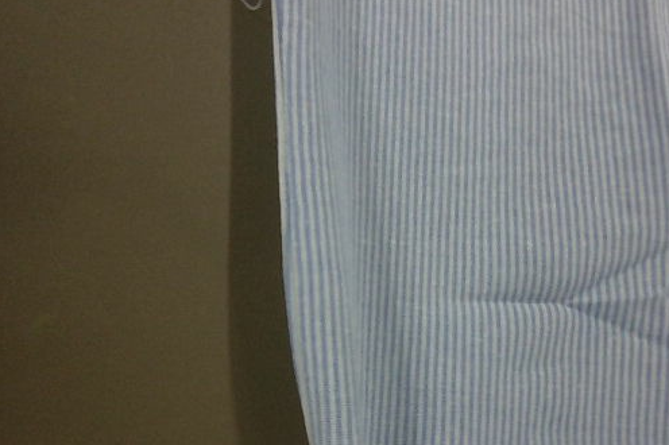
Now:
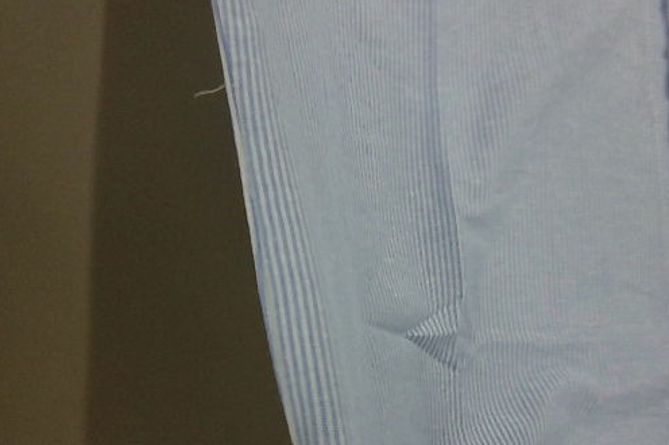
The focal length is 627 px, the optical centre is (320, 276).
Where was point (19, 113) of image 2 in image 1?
[125, 64]
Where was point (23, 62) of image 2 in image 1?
[129, 1]
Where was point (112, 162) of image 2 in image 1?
[240, 120]
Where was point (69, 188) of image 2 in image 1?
[187, 154]
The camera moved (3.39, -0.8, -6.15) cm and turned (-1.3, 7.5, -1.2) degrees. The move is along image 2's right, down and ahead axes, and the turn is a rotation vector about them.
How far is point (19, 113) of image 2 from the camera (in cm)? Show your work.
Same point in image 1: (125, 64)
Lens distortion: small
Corrected for the turn = (125, 64) rotated by (1.3, -7.5, 1.2) degrees = (34, 31)
Parallax in y = 31 − 113 = -82 px
Pixels from centre = 31 − 276 = -245 px
Depth = (focal length × move down − pixels from centre × move ahead) ÷ parallax = (627 × (-0.8) − (-245) × (-6.15)) ÷ (-82) = (-501.6 − 1506.75) ÷ (-82) = -2008.35 ÷ (-82) = 24.5 cm
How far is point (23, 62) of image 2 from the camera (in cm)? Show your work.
Same point in image 1: (129, 1)
Lens distortion: small
Corrected for the turn = (129, 1) rotated by (1.3, -7.5, 1.2) degrees = (39, -36)
Parallax in y = -36 − 62 = -98 px
Pixels from centre = -36 − 276 = -312 px
Depth = (focal length × move down − pixels from centre × move ahead) ÷ parallax = (627 × (-0.8) − (-312) × (-6.15)) ÷ (-98) = (-501.6 − 1918.8) ÷ (-98) = -2420.4 ÷ (-98) = 24.7 cm
